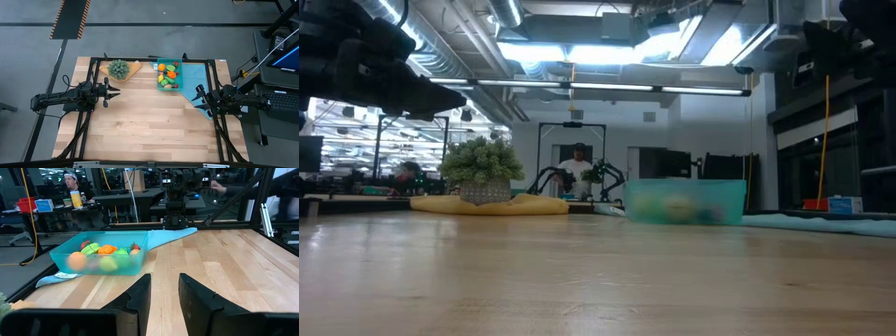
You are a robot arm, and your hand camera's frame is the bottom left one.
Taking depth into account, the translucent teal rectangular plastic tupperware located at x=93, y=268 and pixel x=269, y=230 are 26.2 inches apart.
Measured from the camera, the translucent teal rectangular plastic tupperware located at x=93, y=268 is 15.9 inches away.
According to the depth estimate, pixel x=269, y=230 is 23.3 inches from the camera.
